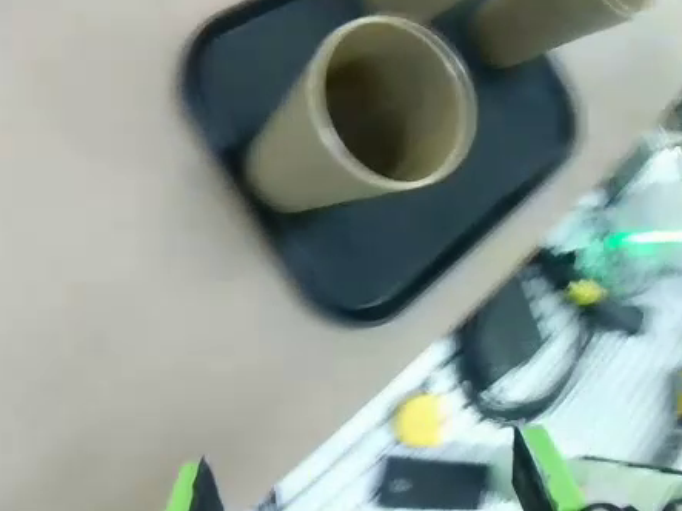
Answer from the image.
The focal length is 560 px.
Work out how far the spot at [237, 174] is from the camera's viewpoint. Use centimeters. 37.8
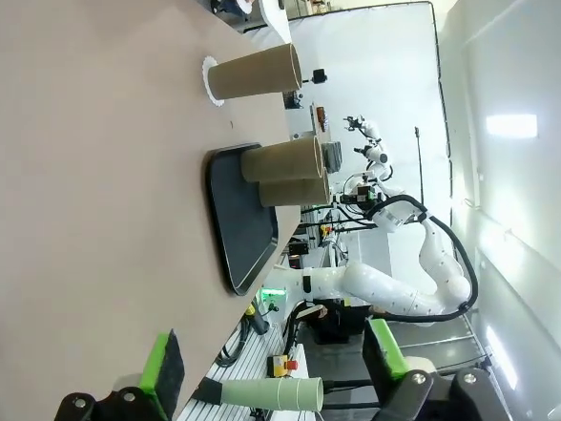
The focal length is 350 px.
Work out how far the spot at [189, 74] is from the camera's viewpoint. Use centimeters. 51.3
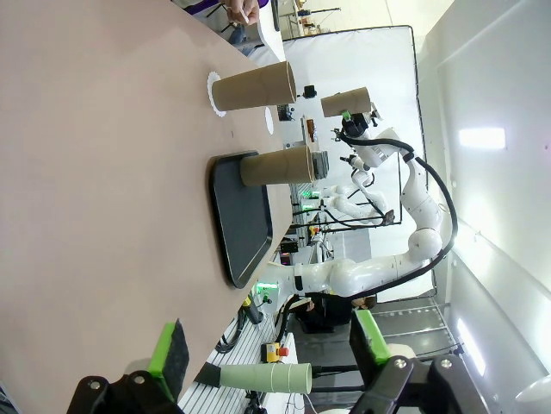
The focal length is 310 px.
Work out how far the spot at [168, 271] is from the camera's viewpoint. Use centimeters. 39.5
